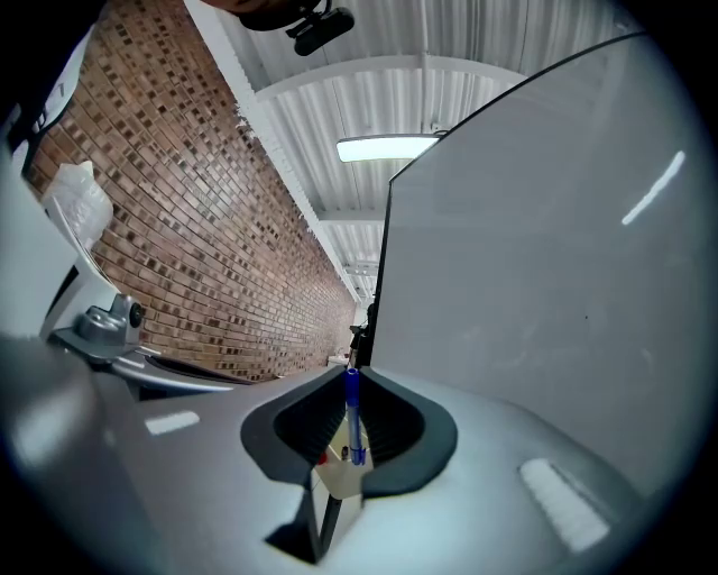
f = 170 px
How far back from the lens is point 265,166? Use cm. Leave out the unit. 123
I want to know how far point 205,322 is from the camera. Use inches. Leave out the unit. 35
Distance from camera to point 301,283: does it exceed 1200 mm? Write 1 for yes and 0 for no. 1
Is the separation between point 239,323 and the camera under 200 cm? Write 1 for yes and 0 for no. 1
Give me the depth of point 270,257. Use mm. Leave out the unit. 1511
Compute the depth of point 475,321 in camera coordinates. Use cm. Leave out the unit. 21
